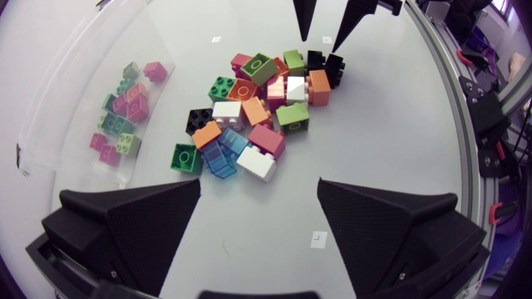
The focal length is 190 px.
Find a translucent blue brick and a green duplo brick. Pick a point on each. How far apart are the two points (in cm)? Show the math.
Translucent blue brick: pixel (220, 163), depth ≈ 18.4 cm
Green duplo brick: pixel (187, 162), depth ≈ 20.2 cm
Gap across the image ≈ 4.3 cm
Depth gap = 20.2 − 18.4 = 1.8 cm
Total distance = √(gap across the image² + depth gap²) = √(4.3² + 1.8²) = 4.7 cm
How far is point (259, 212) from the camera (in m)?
0.187
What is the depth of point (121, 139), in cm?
20.8
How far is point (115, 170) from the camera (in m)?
0.200
